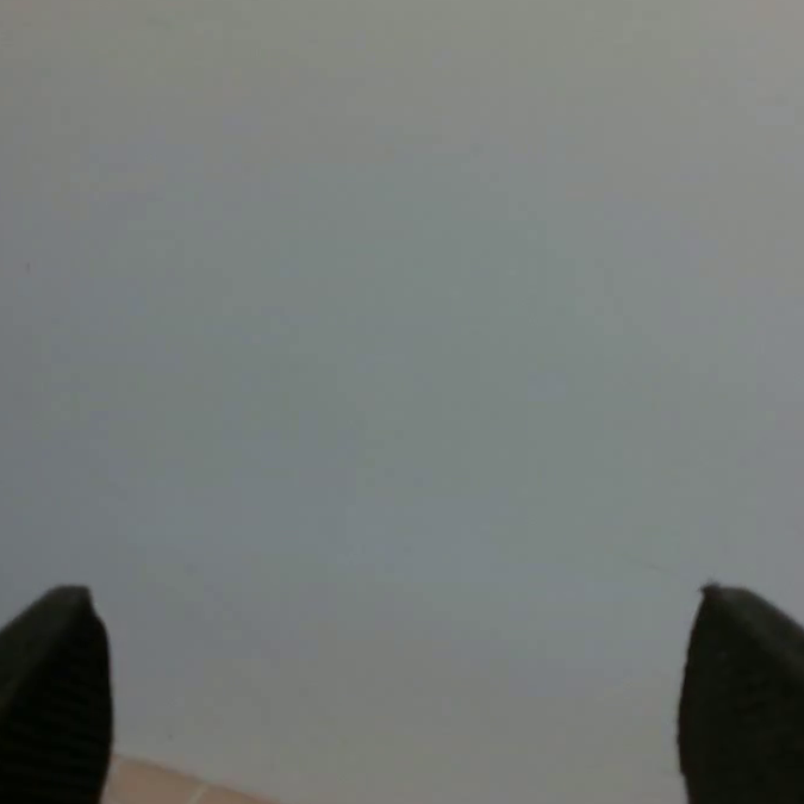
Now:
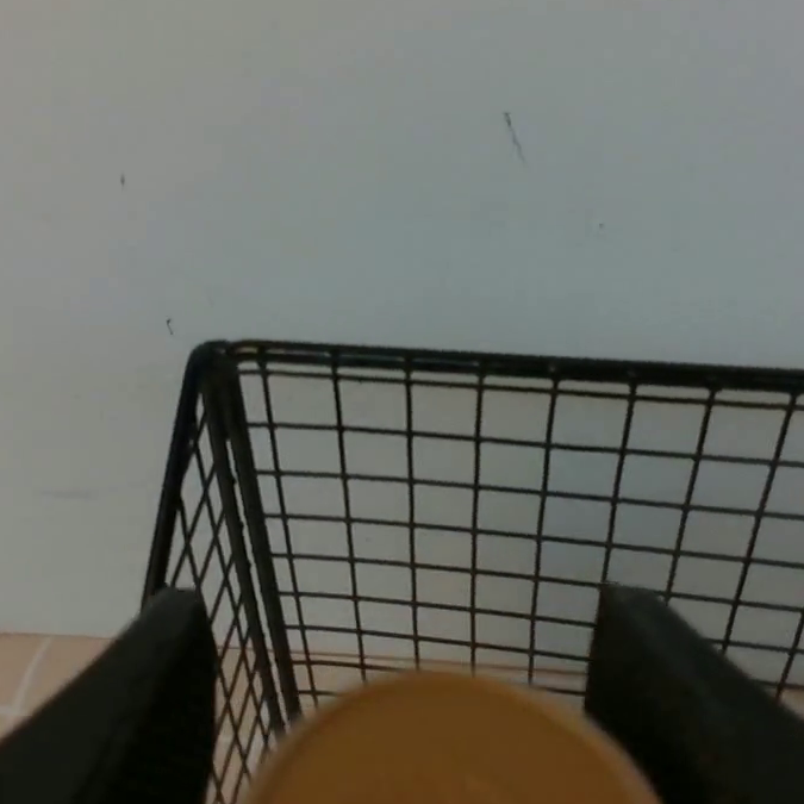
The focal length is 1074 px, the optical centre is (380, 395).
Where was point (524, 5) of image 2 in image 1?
out of view
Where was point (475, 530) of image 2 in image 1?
out of view
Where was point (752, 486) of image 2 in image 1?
out of view
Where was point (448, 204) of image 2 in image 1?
out of view
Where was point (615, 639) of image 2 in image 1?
on the gripper
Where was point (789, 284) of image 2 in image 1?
out of view
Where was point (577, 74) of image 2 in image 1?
out of view
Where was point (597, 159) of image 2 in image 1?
out of view
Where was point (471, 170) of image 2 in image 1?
out of view
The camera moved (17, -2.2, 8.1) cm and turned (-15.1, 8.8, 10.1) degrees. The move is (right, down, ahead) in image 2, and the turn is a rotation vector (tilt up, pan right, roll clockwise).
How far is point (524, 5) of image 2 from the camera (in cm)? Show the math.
Match in image 1: out of view, so can't triangulate
Depth ~ 23.6 cm
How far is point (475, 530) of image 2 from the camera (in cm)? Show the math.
Match in image 1: out of view, so can't triangulate
Depth ~ 30.9 cm
